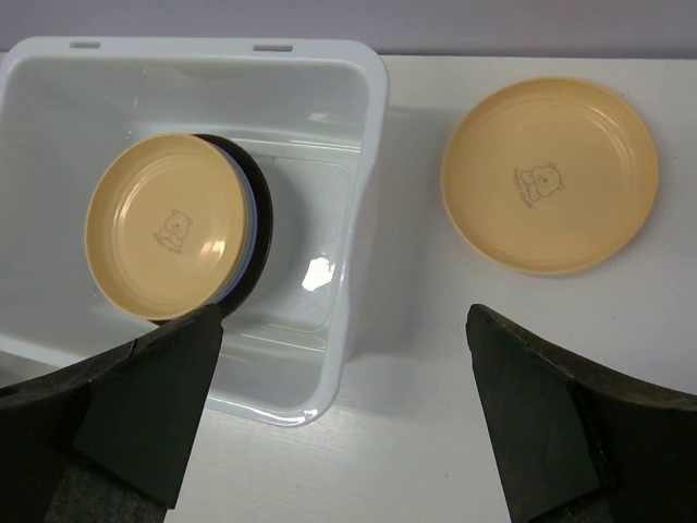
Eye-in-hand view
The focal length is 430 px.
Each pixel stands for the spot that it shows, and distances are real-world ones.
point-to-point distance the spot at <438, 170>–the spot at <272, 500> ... 16.2 inches
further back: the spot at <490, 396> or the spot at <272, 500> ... The spot at <272, 500>
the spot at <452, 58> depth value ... 18.8 inches
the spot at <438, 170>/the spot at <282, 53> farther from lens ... The spot at <438, 170>
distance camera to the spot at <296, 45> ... 14.3 inches
